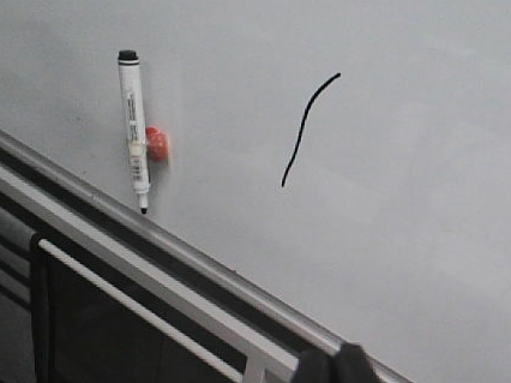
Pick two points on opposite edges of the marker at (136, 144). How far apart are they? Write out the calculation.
Real size ~ 13.7 cm
Opposite edges: (127, 51), (143, 214)
Size in the image = sqrt((143 - 127)**2 + (214 - 51)**2) = 164 px
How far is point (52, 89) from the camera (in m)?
0.541
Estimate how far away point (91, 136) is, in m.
0.533
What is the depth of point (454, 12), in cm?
32.2
